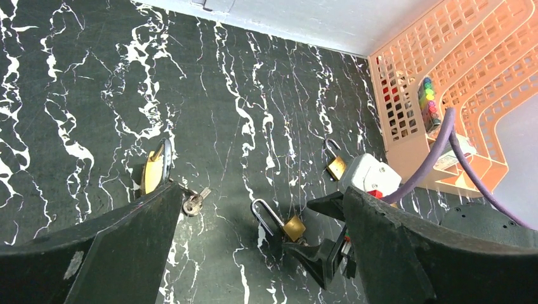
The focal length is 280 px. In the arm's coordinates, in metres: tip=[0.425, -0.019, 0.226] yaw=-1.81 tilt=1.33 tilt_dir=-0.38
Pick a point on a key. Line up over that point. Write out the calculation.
Key: pixel (193, 205)
Going straight down, the gripper lands at: (170, 233)
Gap right in the picture ≈ 0.022 m
Gap up in the picture ≈ 0.034 m
Picture right, in the arm's axes = (cos(yaw), sin(yaw)) = (cos(-1.81), sin(-1.81)) = (-0.237, -0.972)
Picture up, in the arm's axes = (-sin(yaw), cos(yaw)) = (0.972, -0.237)
Move = gap right × picture right + gap up × picture up = 0.022 × (-0.237, -0.972) + 0.034 × (0.972, -0.237) = (0.028, -0.029) m
Target = tip + move = (0.425, -0.019) + (0.028, -0.029) = (0.453, -0.048) m
Distance to move = √(0.028² + (-0.029)²) = 0.040 m
Lined up before the move (within 0.02 m)? 0.040 ≥ 0.02, so no
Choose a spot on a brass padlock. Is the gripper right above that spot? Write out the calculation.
Brass padlock: pixel (337, 164)
Going straight down, the gripper lands at: (170, 233)
Gap right in the picture ≈ 0.259 m
Gap up in the picture ≈ 0.131 m
Picture right, in the arm's axes = (cos(yaw), sin(yaw)) = (cos(-1.81), sin(-1.81)) = (-0.237, -0.972)
Picture up, in the arm's axes = (-sin(yaw), cos(yaw)) = (0.972, -0.237)
Move = gap right × picture right + gap up × picture up = 0.259 × (-0.237, -0.972) + 0.131 × (0.972, -0.237) = (0.066, -0.283) m
Target = tip + move = (0.425, -0.019) + (0.066, -0.283) = (0.491, -0.302) m
Distance to move = √(0.066² + (-0.283)²) = 0.291 m
Lined up (within 0.02 m)? 0.291 ≥ 0.02, so no
